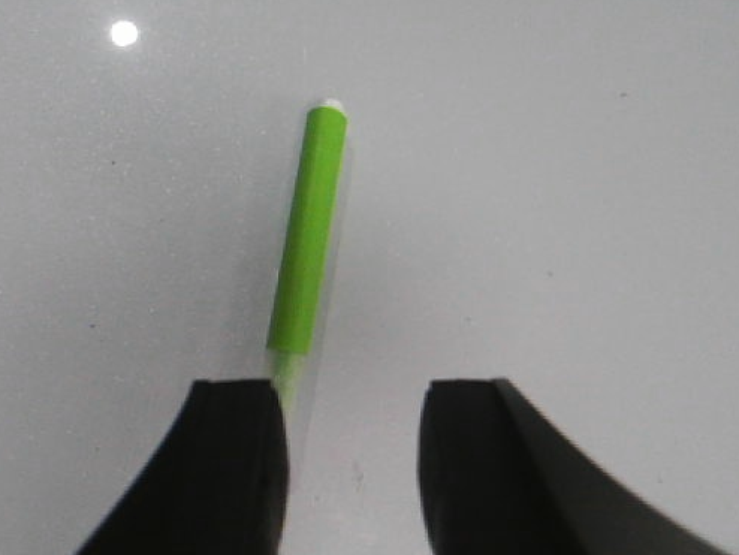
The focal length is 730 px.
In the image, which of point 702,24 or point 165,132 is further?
point 702,24

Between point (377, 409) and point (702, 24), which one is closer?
point (377, 409)

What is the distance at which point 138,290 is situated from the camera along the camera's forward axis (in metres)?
0.267

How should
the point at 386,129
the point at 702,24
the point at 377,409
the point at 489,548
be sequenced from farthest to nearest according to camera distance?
the point at 702,24 → the point at 386,129 → the point at 377,409 → the point at 489,548

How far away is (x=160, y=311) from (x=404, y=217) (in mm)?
98

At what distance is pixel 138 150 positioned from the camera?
27.7 cm

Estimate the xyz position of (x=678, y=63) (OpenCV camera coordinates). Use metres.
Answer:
(0.128, -0.089, 0.311)

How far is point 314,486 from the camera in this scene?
26.0cm

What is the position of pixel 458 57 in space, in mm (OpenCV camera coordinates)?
(36, -90, 301)

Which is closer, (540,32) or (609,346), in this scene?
(609,346)

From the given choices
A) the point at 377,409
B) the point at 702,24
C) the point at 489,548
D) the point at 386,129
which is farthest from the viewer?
the point at 702,24

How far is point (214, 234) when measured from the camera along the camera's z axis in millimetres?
274

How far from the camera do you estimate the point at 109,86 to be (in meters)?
0.281

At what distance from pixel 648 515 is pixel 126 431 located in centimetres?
21.2

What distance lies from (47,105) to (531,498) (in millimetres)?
255

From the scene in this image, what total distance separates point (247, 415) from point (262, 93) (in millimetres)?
210

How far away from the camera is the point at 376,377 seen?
27.1cm

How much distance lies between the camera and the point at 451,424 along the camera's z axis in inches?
4.03

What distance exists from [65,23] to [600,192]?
0.222 metres

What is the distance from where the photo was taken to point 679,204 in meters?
0.298

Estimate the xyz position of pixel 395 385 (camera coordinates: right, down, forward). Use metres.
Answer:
(0.009, 0.039, 0.271)

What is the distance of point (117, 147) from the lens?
27.7 cm

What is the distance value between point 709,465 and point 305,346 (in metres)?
0.152
